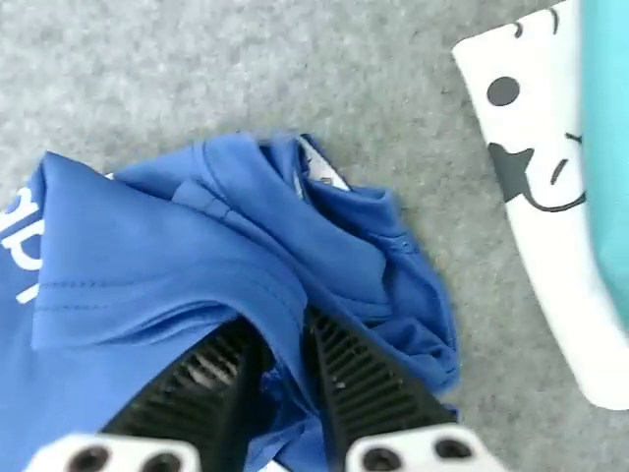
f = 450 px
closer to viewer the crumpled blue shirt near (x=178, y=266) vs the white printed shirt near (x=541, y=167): crumpled blue shirt
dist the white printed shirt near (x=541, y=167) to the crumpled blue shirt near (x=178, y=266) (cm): 13
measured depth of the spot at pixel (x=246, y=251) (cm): 12
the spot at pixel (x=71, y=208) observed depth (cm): 12
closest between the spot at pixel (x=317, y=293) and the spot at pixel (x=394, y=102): spot at pixel (x=317, y=293)
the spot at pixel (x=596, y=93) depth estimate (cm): 14
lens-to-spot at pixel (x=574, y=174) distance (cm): 15
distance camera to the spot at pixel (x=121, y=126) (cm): 16
